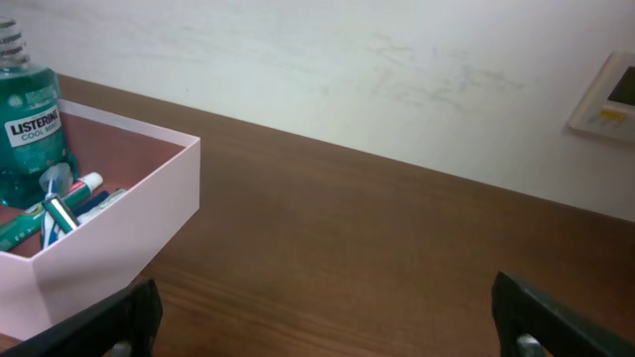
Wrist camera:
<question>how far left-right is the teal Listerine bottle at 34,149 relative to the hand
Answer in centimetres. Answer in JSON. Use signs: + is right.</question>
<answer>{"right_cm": -27}</answer>
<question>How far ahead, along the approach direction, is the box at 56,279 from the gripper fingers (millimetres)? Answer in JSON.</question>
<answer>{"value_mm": 81}</answer>
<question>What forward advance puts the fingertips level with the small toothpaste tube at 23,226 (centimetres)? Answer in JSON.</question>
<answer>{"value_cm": 17}</answer>
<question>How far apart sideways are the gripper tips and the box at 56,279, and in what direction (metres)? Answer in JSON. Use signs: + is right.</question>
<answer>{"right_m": -0.16}</answer>
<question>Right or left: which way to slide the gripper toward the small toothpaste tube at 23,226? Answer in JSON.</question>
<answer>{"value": "left"}</answer>
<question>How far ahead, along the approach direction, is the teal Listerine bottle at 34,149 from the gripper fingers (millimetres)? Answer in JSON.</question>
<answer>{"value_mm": 219}</answer>
